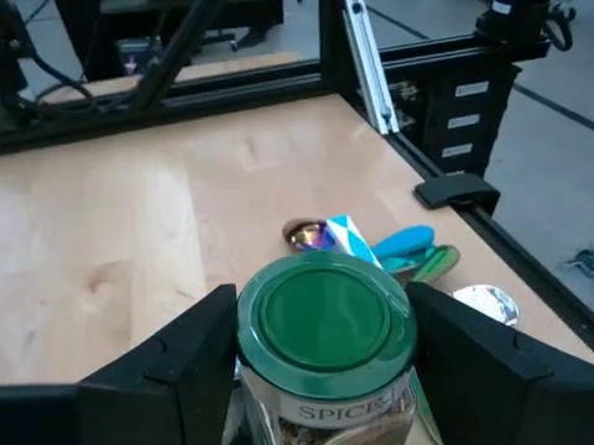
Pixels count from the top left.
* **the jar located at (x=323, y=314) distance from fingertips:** 1.9 cm
